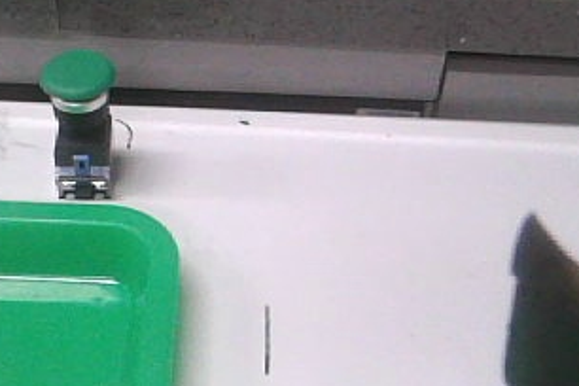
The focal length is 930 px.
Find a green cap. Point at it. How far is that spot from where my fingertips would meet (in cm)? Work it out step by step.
Where the fingertips would meet: pixel (231, 328), depth ~ 11.7 cm
Green cap: pixel (76, 76), depth ~ 47.7 cm
Forward = object depth - fingertip depth = 47.7 - 11.7 = 36.0 cm
Right of the fingertips ~ -7.0 cm
Down from the fingertips ~ -3.0 cm
Total distance = sqrt(forward**2 + right**2 + down**2) = sqrt(36.0**2 + (-7.0)**2 + (-3.0)**2) = 36.8 cm
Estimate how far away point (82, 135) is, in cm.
48.9
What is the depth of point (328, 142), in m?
0.55
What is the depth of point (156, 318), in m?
0.41
